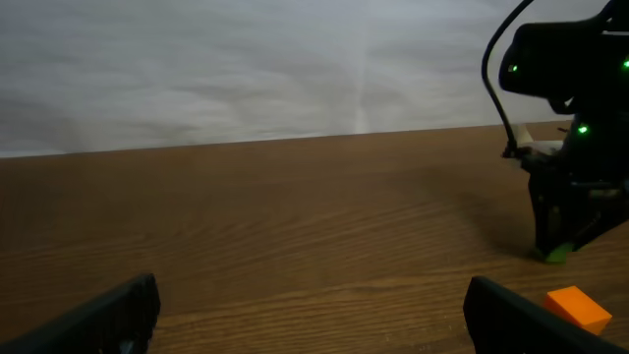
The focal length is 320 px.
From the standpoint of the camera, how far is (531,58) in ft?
0.974

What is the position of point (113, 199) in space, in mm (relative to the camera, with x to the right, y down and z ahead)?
(-280, 31, 454)

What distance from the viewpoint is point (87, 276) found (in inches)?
12.94

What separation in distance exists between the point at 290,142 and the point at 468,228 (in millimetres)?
360

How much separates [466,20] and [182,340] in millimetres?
691

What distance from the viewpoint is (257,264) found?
34.9cm

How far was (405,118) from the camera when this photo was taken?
68.8 centimetres

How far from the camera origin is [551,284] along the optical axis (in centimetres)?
32.9

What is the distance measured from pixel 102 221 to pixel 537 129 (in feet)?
2.862

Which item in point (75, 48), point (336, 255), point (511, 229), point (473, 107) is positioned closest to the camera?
point (336, 255)

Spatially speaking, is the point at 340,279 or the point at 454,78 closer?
the point at 340,279

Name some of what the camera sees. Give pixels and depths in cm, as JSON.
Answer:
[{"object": "green cube", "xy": [556, 255], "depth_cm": 35.0}, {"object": "orange cube", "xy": [578, 309], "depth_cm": 21.9}]

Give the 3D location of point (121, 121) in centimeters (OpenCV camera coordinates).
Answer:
(-33.9, -10.2, 57.2)

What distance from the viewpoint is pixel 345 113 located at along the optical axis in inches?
25.76

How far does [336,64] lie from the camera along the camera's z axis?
1.971ft

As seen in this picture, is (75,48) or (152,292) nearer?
(152,292)

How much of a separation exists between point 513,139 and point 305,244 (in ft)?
0.921

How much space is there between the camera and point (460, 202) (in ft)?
1.516
